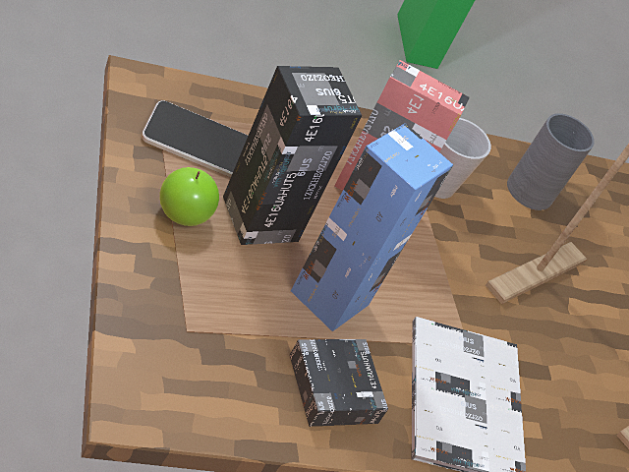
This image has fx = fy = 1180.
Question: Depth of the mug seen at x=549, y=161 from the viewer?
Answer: 1.46 m

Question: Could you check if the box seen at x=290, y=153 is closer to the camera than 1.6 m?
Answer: yep

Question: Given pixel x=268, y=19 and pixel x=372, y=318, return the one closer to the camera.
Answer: pixel x=372, y=318

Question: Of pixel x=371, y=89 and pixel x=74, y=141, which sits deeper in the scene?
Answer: pixel x=371, y=89

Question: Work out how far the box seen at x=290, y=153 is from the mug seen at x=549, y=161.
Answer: 0.41 m

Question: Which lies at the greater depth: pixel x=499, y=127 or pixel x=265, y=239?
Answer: pixel x=499, y=127

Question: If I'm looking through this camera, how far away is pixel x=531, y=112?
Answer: 3.18 m

